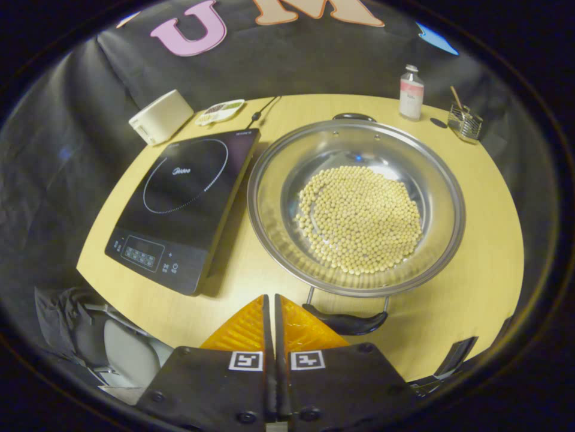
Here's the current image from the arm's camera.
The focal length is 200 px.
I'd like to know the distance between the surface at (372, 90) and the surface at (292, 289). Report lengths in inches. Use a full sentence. Measured in 3D, the distance from the surface at (372, 90) to the surface at (292, 289) is 26.5 inches.
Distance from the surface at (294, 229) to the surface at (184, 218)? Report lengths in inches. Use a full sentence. distance from the surface at (184, 218) to the surface at (294, 229) is roughly 6.1 inches
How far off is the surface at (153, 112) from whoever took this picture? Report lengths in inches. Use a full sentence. The surface at (153, 112) is at a depth of 16.1 inches.
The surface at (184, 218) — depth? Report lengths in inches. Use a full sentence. The camera sees the surface at (184, 218) at a depth of 9.7 inches.
